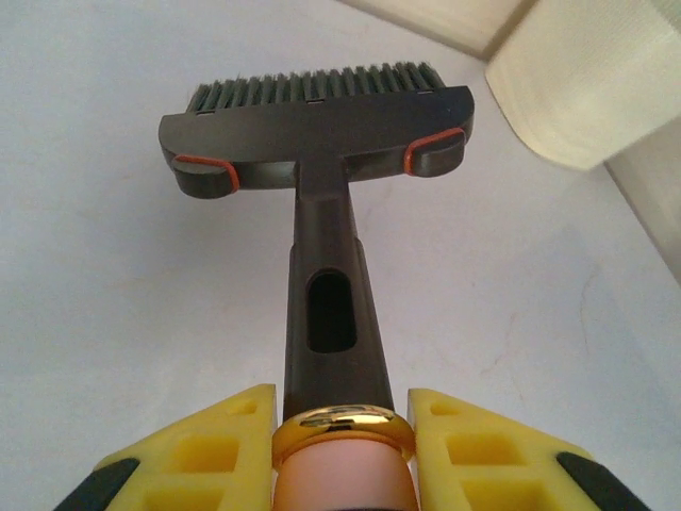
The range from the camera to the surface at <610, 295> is 19.6 in.
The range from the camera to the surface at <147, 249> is 9.9 in.
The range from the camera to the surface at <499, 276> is 16.2 in.
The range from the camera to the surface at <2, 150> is 9.4 in.
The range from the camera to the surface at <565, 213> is 21.6 in.
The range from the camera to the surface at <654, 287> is 22.5 in.
